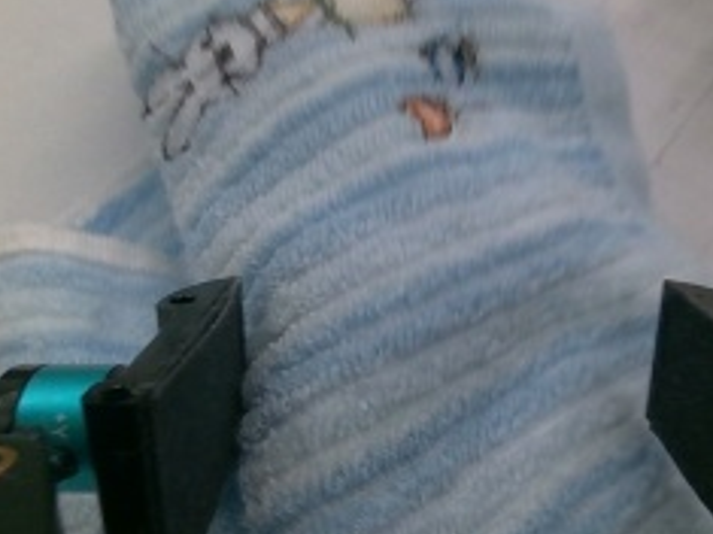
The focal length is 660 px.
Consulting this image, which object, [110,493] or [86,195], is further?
[86,195]

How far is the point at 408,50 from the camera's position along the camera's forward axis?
12.8 centimetres

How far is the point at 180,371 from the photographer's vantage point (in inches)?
3.03

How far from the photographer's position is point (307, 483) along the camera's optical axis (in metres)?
0.091

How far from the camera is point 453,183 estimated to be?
0.113m

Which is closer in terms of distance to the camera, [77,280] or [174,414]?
[174,414]

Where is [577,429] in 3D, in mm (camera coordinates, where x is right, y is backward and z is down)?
(34, -97, 25)

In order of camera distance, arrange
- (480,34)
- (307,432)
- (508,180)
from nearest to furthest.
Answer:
1. (307,432)
2. (508,180)
3. (480,34)

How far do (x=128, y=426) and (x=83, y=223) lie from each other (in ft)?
0.355

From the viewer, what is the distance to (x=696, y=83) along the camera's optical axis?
0.637 ft

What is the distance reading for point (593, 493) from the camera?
0.092 meters

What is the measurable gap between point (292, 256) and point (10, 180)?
10.9 centimetres

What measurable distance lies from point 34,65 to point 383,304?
159 millimetres

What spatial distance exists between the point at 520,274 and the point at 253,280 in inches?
1.73

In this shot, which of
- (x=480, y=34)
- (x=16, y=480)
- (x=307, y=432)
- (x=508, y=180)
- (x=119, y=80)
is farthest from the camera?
(x=119, y=80)

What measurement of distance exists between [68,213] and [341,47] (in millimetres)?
87

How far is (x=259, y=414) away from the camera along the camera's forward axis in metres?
0.096

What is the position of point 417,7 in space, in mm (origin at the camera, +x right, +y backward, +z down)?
(13, -138, -54)

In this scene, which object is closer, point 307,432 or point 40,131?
point 307,432

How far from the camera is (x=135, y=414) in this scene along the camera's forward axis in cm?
7.0

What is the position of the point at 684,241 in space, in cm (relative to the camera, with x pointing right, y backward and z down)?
(8.1, -15.9, -0.6)

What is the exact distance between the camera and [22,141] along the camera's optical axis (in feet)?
0.604
